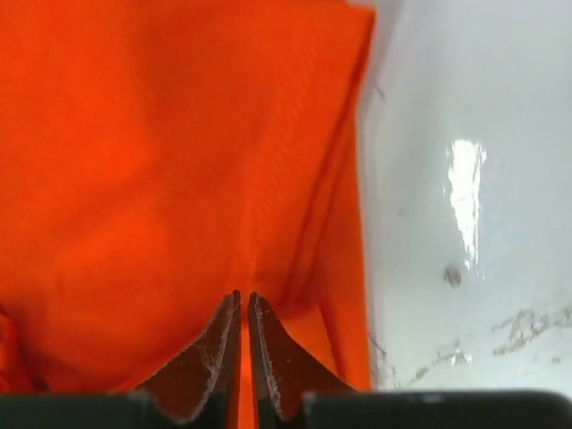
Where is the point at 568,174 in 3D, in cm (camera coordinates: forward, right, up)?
(14.1, 7.9, 1.1)

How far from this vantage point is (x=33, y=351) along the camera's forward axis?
19.1cm

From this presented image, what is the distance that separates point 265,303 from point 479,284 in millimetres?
69

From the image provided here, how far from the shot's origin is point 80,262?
0.569ft

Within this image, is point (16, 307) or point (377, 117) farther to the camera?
point (16, 307)

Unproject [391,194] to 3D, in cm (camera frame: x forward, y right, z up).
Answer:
(15.3, 3.3, 0.6)

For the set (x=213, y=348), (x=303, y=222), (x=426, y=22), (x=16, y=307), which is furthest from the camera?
(x=16, y=307)

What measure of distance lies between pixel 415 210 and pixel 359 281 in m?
0.03

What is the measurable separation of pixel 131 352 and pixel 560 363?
0.15 meters

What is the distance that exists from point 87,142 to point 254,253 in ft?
0.22

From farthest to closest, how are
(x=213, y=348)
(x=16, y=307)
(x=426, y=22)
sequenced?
(x=16, y=307), (x=426, y=22), (x=213, y=348)

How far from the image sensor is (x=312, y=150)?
0.15 meters

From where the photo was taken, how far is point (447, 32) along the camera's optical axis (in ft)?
0.45

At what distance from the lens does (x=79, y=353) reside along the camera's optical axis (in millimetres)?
188

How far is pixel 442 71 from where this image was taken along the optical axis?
140 mm

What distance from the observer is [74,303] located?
179mm

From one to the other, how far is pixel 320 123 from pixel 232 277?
6.0 cm

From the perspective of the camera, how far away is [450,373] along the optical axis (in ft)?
0.54

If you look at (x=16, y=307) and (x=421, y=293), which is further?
(x=16, y=307)

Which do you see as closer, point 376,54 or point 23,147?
point 376,54

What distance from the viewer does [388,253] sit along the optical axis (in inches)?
6.23

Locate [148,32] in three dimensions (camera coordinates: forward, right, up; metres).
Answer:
(0.148, -0.042, 0.056)

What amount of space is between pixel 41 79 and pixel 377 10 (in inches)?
4.34
